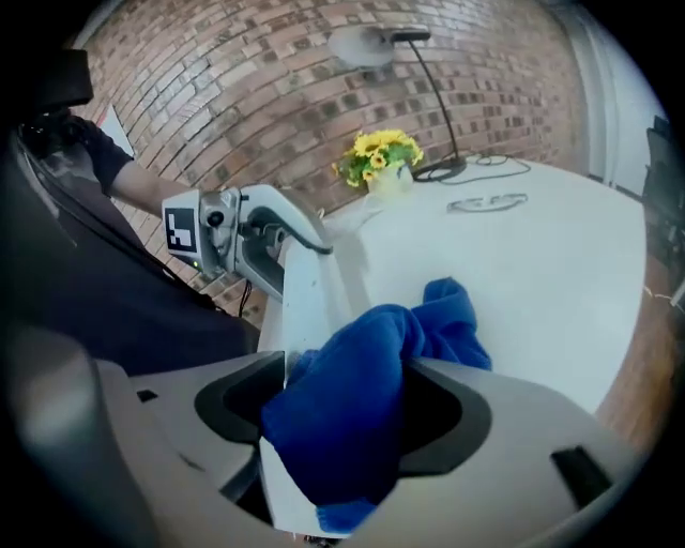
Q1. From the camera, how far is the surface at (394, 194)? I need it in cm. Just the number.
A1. 40.4

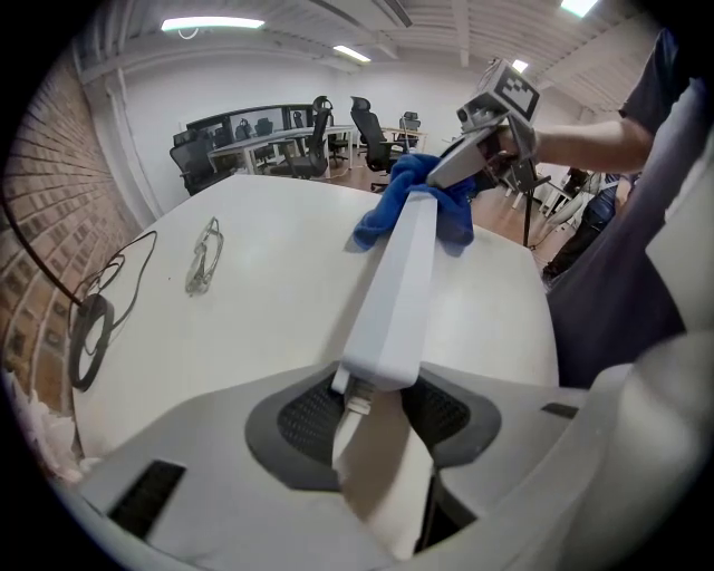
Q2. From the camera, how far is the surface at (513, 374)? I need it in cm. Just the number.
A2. 10.5

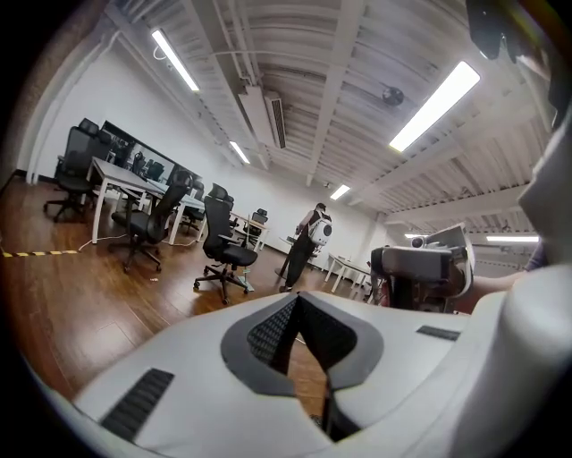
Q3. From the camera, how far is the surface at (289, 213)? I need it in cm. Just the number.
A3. 454.4

